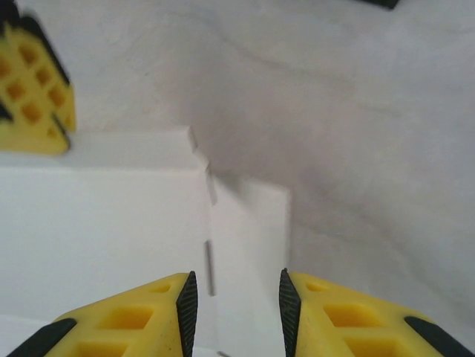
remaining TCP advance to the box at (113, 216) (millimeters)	92
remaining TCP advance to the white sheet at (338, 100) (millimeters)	249
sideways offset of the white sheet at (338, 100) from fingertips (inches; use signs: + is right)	+4
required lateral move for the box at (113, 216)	left
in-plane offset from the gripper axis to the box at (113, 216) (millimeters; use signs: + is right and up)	[-81, -33]
